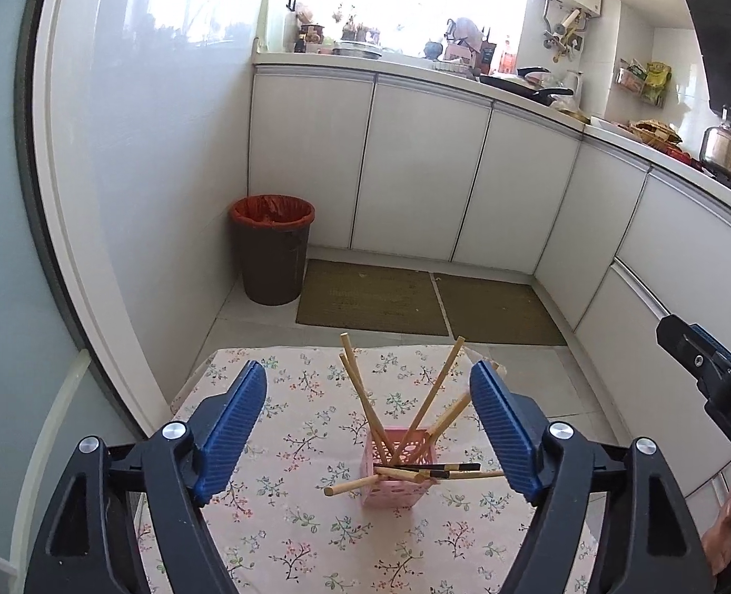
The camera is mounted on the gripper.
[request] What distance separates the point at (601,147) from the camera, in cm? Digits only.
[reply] 83.2
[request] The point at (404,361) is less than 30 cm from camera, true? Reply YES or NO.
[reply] NO
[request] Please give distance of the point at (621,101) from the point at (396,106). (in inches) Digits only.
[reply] 46.1
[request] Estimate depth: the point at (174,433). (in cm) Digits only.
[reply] 7.1
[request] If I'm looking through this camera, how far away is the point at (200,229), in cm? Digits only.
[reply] 75.2
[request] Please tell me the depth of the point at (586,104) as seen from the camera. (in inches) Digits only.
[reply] 44.6
